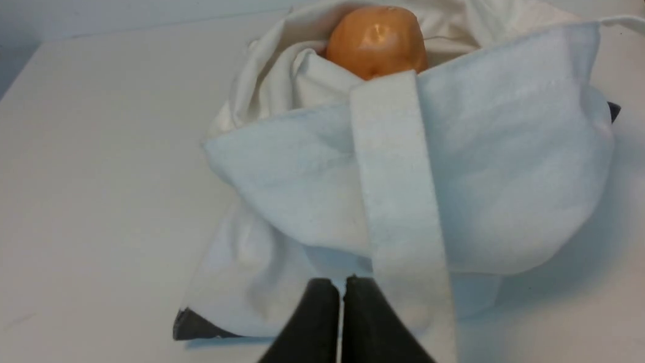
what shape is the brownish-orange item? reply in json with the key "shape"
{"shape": "round"}
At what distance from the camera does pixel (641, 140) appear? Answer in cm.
Approx. 33.7cm.
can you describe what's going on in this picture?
a white cloth bag with a wide strap is lying on a pale tabletop, with a brownish-orange item that looks like a potato or an onion at its far end. the dark tips of a gripper poke in from the bottom edge of the view.
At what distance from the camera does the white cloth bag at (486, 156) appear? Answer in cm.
Approx. 21.7cm.
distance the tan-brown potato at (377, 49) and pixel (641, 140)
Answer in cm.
Approx. 17.5cm.
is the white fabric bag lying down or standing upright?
lying down
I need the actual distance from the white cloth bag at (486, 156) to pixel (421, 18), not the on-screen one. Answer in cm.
Approx. 16.3cm.
